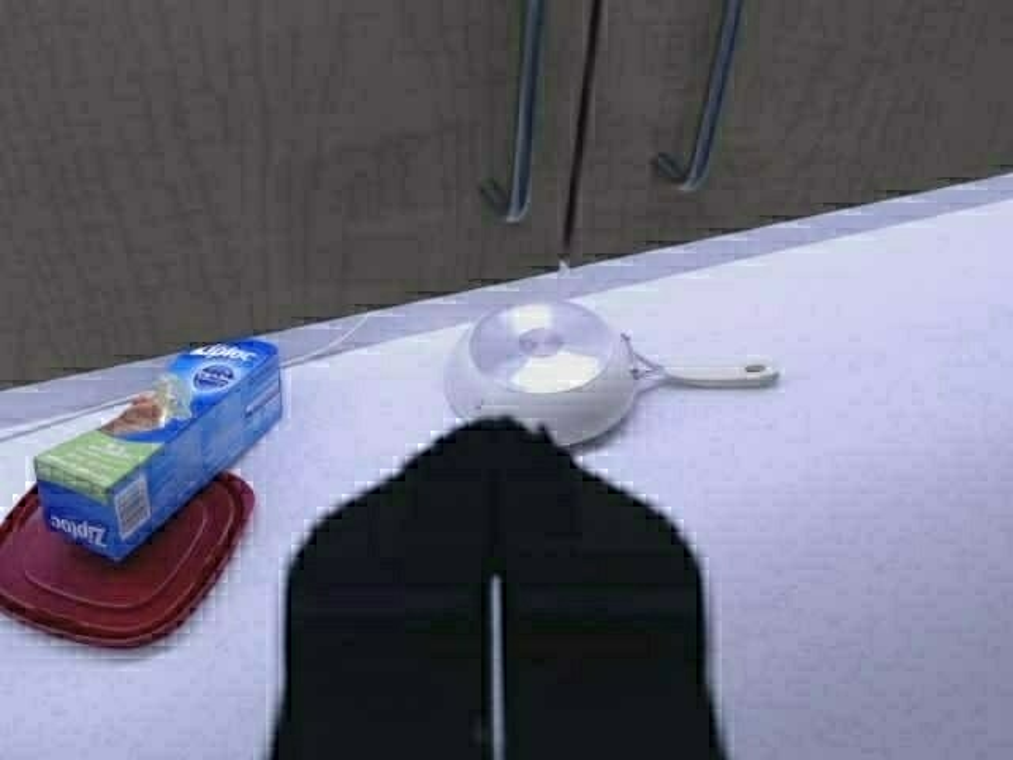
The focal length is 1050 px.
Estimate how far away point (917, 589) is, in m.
0.71
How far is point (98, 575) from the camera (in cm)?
68.1
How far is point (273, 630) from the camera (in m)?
0.67
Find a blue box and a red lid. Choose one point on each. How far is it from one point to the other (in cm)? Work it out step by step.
Blue box: pixel (124, 475), depth ≈ 64.9 cm
Red lid: pixel (86, 597), depth ≈ 66.8 cm
Offset in the image plane ≈ 8.5 cm
Depth offset = 66.8 − 64.9 = 1.9 cm
Straight-line distance = √(offset in the image plane² + depth offset²) = √(8.5² + 1.9²) = 8.7 cm
